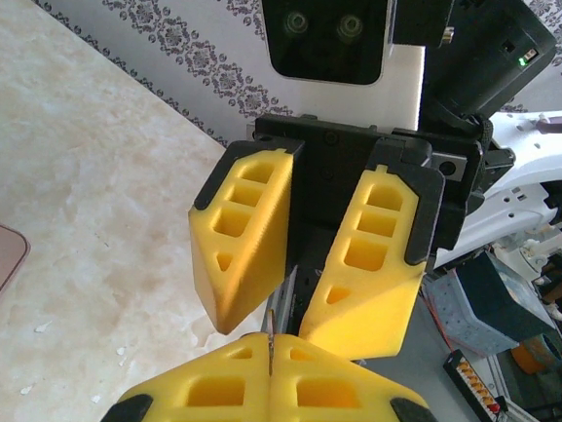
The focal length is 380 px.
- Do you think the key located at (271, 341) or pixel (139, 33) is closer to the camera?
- The key located at (271, 341) is closer to the camera.
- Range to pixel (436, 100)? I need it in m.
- 0.199m, roughly.
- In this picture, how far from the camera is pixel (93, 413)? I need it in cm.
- Depth: 31.3cm.
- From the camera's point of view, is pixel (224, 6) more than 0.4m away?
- Yep.
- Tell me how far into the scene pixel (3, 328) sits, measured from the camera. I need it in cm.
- Close to 30.8cm.
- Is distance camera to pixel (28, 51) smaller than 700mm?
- Yep.
